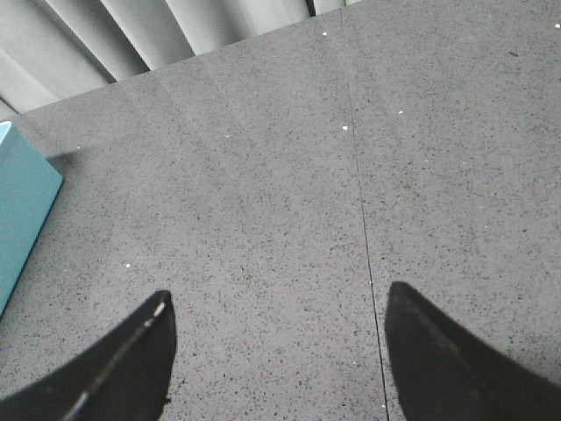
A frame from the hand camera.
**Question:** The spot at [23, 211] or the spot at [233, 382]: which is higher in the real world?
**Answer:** The spot at [23, 211].

